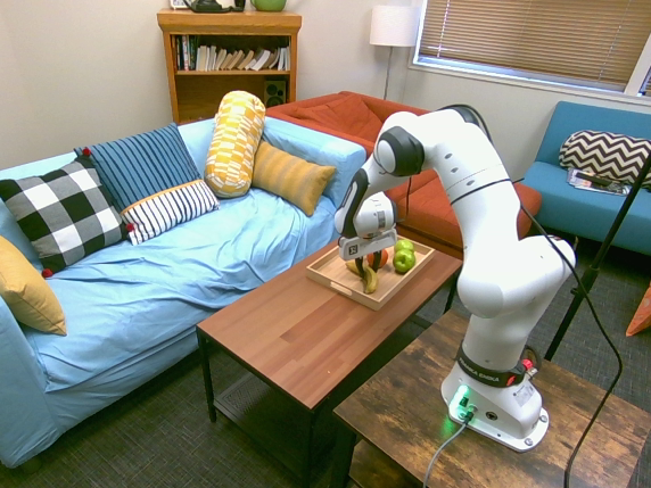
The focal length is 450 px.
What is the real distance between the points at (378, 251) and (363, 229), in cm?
24.2
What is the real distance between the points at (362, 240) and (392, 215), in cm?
17.6
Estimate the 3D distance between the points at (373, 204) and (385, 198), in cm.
4.1
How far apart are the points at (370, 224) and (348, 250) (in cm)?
18.1
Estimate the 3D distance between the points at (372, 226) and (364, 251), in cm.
19.4
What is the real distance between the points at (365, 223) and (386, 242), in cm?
23.7
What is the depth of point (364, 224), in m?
1.265
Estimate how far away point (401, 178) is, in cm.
109.7
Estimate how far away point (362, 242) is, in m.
1.443
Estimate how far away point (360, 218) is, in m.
1.242
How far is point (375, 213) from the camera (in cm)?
127.0
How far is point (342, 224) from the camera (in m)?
1.278
